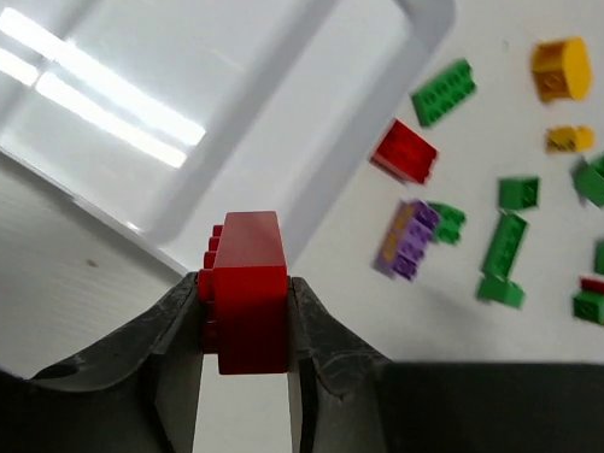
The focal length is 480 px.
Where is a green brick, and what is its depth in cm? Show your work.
Position in the image: (453, 84)
Edges: (433, 78), (454, 107)
Size in the image = sqrt((454 - 433)^2 + (107 - 78)^2) = 36 px
Actual size: about 3.1 cm
Distance = focal length * actual size / size in the image = 480 * 3.1 / 36 = 41.3 cm
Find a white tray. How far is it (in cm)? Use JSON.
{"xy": [182, 83], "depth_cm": 28.9}
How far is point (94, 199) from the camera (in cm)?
27.5
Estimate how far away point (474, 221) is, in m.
0.46
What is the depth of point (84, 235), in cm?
28.0
